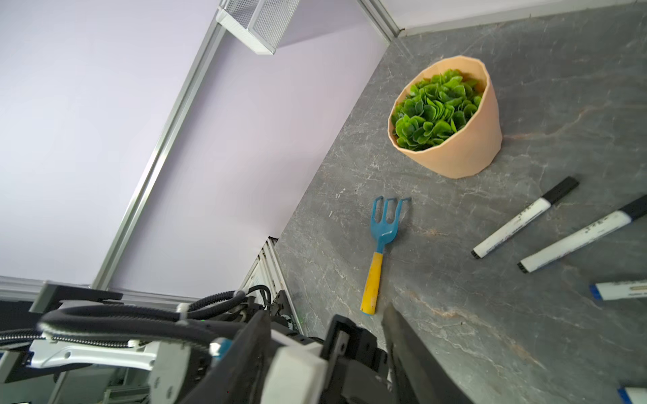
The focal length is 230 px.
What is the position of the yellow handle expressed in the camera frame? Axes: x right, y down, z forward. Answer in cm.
(7.4, 17.3, 39.7)

